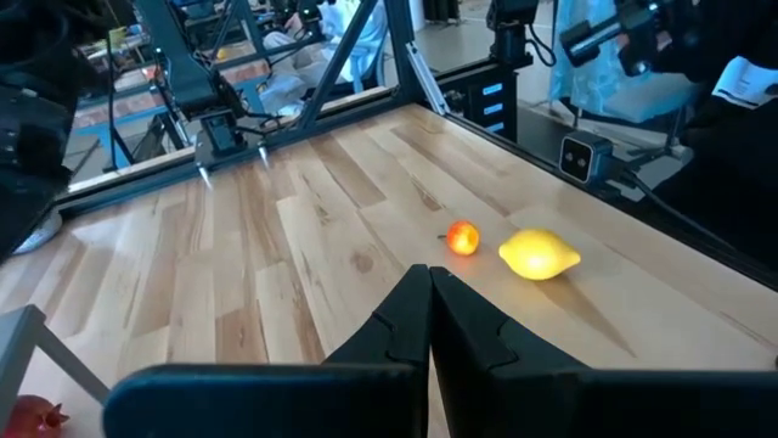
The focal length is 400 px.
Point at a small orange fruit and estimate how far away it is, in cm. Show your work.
Location: (463, 237)
Edges: (446, 238), (478, 238)
Size in the image = 478 − 446 = 32 px
Actual size ≈ 3.0 cm
Distance = focal length × actual size / size in the image = 400 × 3.0 / 32 = 37.5 cm
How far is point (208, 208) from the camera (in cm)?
58.4
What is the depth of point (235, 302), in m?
0.397
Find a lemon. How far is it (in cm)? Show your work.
Location: (536, 253)
Edges: (516, 233), (558, 274)
Size in the image = √((558 − 516)² + (274 − 233)²) = 59 px
Actual size ≈ 4.7 cm
Distance = focal length × actual size / size in the image = 400 × 4.7 / 59 = 31.9 cm
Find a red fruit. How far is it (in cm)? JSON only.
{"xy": [37, 420], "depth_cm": 28.7}
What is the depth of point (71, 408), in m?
0.327
